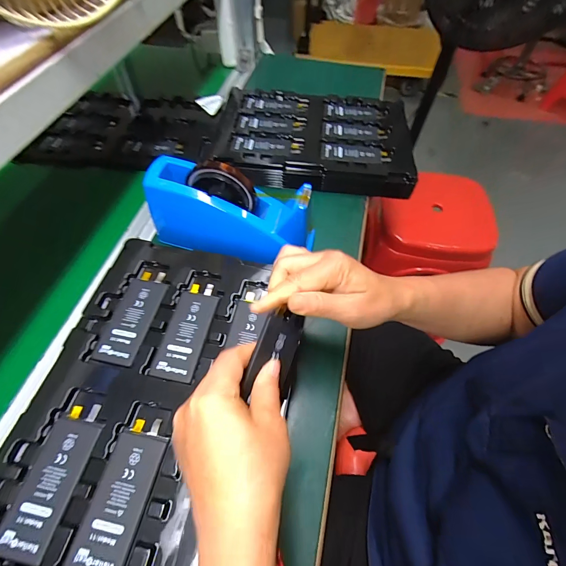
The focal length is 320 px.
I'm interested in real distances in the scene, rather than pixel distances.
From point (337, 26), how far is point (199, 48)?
72.65 inches

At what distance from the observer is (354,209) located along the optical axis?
0.506 meters

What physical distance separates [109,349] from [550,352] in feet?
1.270

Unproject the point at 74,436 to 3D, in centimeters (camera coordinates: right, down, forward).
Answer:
(-18.3, 13.4, 27.9)

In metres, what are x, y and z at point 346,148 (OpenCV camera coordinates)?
(0.106, -0.223, 0.528)

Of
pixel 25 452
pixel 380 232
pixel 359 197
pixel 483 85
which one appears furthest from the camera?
pixel 483 85

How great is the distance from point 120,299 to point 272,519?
0.276m

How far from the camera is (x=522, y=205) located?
188.2 centimetres

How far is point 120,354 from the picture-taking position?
0.318m

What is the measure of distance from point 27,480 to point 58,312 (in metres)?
0.465

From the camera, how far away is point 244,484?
174 millimetres

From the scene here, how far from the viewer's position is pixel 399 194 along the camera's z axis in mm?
509

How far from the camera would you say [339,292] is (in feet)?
0.900

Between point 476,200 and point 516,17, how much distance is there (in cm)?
39.0

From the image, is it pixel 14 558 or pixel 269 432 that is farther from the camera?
pixel 14 558

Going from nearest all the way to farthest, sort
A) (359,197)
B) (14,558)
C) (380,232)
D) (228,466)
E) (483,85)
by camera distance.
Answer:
(228,466)
(14,558)
(359,197)
(380,232)
(483,85)

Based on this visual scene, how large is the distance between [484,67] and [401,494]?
2.733 metres

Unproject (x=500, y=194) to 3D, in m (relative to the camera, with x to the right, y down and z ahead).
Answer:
(1.281, -0.521, 1.883)

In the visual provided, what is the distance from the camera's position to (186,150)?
1.887 ft

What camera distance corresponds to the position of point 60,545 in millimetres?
239

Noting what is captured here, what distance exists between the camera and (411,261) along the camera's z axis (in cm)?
84.3

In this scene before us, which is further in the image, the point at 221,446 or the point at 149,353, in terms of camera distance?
the point at 149,353

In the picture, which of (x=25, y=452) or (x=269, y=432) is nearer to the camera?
(x=269, y=432)
